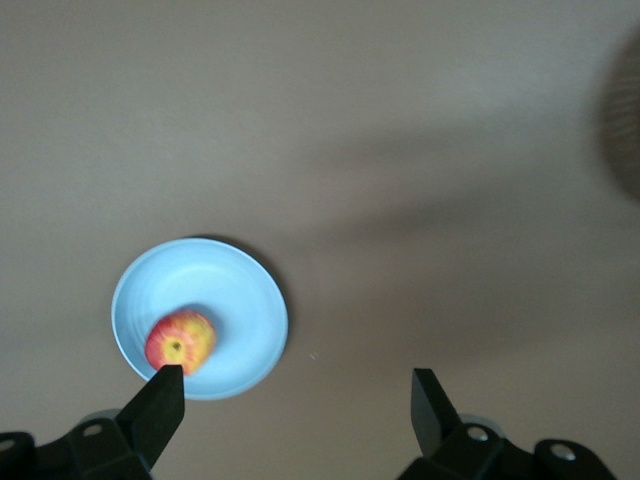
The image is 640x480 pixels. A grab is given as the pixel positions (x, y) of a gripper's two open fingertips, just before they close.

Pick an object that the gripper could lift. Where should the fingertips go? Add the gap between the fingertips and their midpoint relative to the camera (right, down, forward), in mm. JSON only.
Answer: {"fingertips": [[149, 315], [220, 353]], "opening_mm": 90, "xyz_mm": [-157, 103, 440]}

